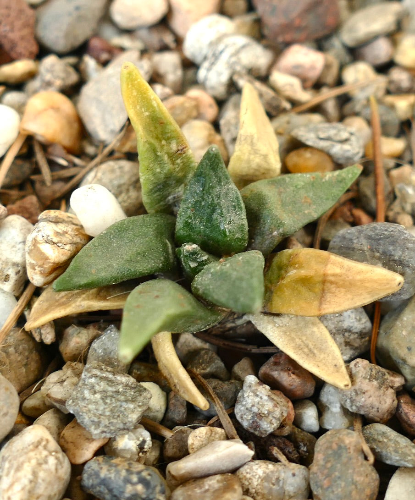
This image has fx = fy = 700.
Question: Give me the range from the camera to the reddish brown rock near (x=287, y=377).
Answer: 120 mm

Question: what is distance of the mottled gray pebble near (x=107, y=401) to the camera
Answer: 111 mm

Question: Of the small pebble near (x=209, y=461) and the point at (x=274, y=2), which is a longer way from the camera?
Answer: the point at (x=274, y=2)

Question: What depth would a depth sensor at the camera report for the succulent plant near (x=218, y=246)?
Answer: 122 mm

